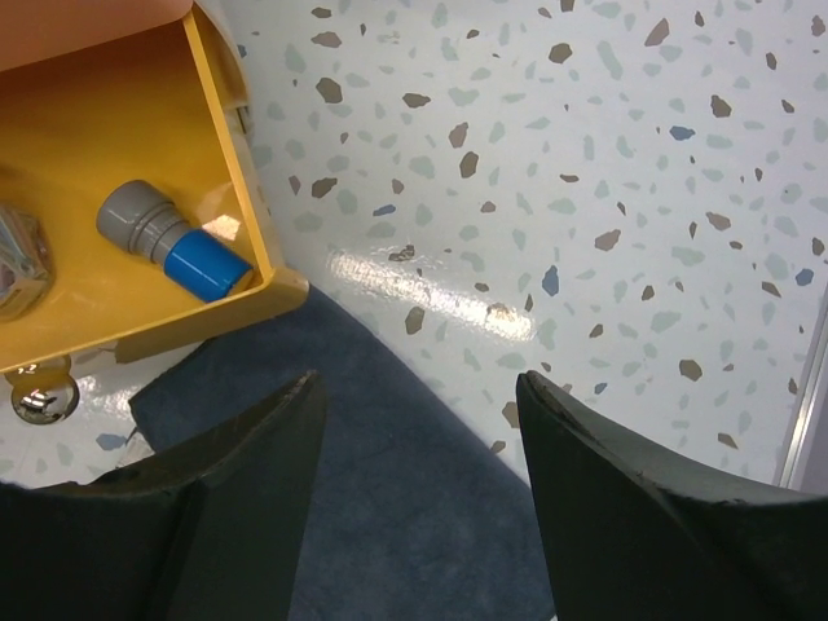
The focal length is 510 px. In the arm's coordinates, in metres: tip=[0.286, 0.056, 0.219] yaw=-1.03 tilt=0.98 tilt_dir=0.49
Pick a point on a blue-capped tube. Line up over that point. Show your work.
Blue-capped tube: pixel (176, 241)
Spot straight below the gripper: (399, 374)
Error right in the picture ≈ -0.105 m
Error up in the picture ≈ 0.060 m
Picture right, in the arm's axes = (cos(yaw), sin(yaw)) = (cos(-1.03), sin(-1.03)) = (0.515, -0.857)
Picture up, in the arm's axes = (-sin(yaw), cos(yaw)) = (0.857, 0.515)
Move = error right · picture right + error up · picture up = -0.105 · (0.515, -0.857) + 0.060 · (0.857, 0.515) = (-0.003, 0.121) m
New position = tip + move = (0.286, 0.056) + (-0.003, 0.121) = (0.283, 0.177) m
Length of the move = √((-0.003)² + 0.121²) = 0.121 m
Already lined up (within 0.02 m)? 0.121 ≥ 0.02, so no
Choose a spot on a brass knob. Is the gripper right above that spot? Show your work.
Brass knob: pixel (40, 401)
Spot straight below the gripper: (399, 374)
Error right in the picture ≈ -0.149 m
Error up in the picture ≈ -0.011 m
Picture right, in the arm's axes = (cos(yaw), sin(yaw)) = (cos(-1.03), sin(-1.03)) = (0.515, -0.857)
Picture up, in the arm's axes = (-sin(yaw), cos(yaw)) = (0.857, 0.515)
Move = error right · picture right + error up · picture up = -0.149 · (0.515, -0.857) + (-0.011) · (0.857, 0.515) = (-0.086, 0.122) m
New position = tip + move = (0.286, 0.056) + (-0.086, 0.122) = (0.200, 0.178) m
Length of the move = √((-0.086)² + 0.122²) = 0.149 m
Lined up (within 0.02 m)? 0.149 ≥ 0.02, so no
